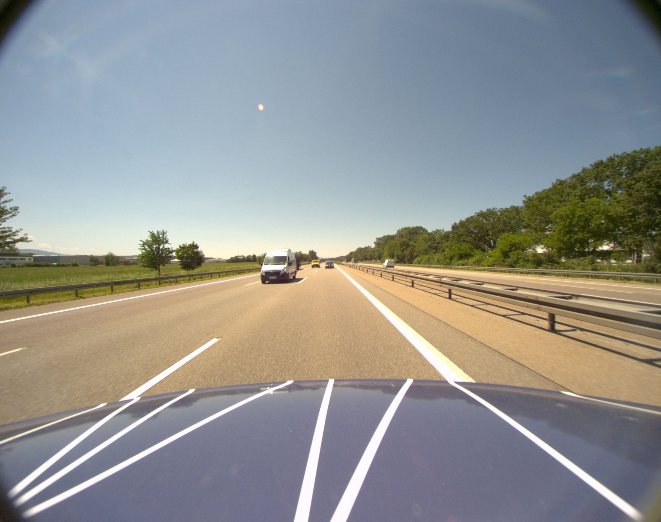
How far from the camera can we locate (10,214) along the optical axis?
1343 centimetres

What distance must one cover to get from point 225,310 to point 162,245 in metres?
25.0

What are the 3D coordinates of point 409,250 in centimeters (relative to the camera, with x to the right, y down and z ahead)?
(2515, -415, 7516)

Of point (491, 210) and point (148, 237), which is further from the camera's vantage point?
point (491, 210)

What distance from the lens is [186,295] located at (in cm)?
1289

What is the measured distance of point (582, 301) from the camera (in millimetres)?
9240

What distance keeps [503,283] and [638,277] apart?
33.1 ft

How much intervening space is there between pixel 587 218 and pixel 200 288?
4043 centimetres

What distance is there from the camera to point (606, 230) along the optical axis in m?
25.3

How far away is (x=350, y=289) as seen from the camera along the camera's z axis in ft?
43.7

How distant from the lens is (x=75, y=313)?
869cm

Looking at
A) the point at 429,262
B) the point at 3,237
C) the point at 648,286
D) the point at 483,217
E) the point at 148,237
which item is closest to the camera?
the point at 3,237

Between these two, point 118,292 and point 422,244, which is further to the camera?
point 422,244

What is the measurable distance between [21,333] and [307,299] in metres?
8.26

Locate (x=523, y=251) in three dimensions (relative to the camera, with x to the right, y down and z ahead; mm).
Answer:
(27594, -1766, 33354)

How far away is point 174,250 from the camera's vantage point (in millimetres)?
26555

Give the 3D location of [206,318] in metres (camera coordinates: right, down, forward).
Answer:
(-3.90, 1.70, 7.21)

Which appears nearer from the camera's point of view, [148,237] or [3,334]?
[3,334]

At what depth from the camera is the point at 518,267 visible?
30.6 metres

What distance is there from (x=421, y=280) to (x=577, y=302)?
566 cm

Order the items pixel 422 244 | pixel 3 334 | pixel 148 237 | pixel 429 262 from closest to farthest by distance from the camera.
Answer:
pixel 3 334 < pixel 148 237 < pixel 429 262 < pixel 422 244

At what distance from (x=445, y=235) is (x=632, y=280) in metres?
60.8

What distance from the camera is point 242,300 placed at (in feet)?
34.4
